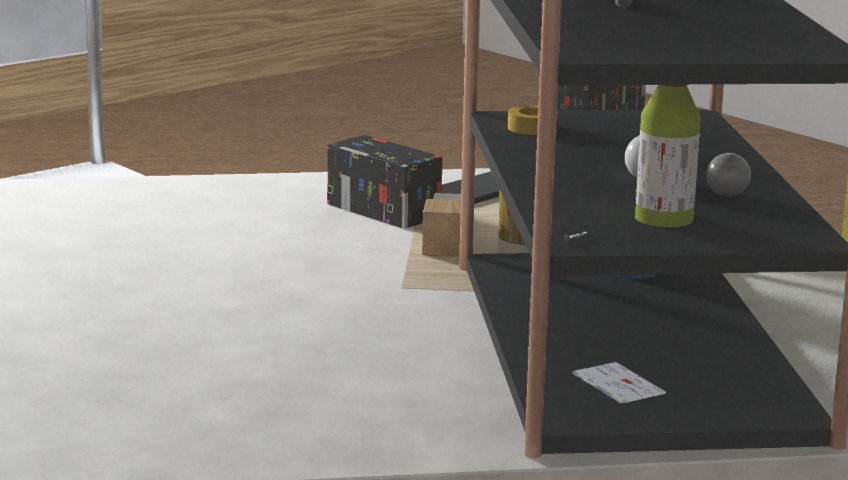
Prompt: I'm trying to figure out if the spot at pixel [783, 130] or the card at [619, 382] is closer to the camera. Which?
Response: The card at [619, 382]

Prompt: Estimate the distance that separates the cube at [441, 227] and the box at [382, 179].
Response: 0.15 m

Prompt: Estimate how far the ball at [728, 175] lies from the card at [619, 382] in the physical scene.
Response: 0.23 m

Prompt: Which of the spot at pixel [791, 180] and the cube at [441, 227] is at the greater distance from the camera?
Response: The spot at pixel [791, 180]

